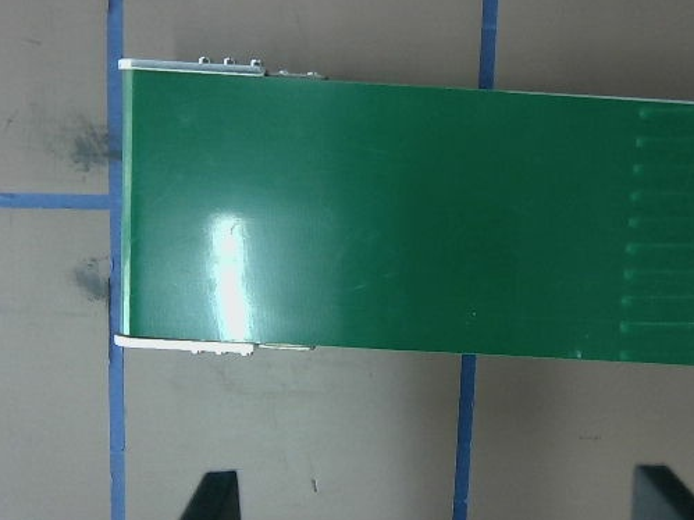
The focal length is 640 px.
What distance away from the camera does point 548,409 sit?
17.32 inches

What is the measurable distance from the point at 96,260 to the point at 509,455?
313 mm

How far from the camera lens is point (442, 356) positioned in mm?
439

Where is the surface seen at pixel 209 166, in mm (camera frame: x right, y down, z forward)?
(-76, -52, 361)

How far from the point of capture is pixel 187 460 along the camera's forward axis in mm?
459

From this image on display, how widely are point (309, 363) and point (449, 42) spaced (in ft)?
0.768

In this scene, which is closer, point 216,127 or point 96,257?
point 216,127

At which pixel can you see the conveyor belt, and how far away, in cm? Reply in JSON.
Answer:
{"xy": [231, 273], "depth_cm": 36.8}

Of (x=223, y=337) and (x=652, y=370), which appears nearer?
(x=223, y=337)

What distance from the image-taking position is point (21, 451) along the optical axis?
0.465 m

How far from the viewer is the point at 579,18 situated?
0.406 metres

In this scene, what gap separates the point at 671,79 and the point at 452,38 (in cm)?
14.6

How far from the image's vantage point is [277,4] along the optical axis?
416 millimetres

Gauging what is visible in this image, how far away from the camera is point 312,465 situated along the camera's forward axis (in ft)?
1.491

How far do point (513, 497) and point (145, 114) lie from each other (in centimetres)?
34.8

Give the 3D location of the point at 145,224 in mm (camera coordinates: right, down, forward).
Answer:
(-112, -20, 367)

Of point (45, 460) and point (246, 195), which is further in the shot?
point (45, 460)

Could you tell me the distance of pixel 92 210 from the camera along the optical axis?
0.440m
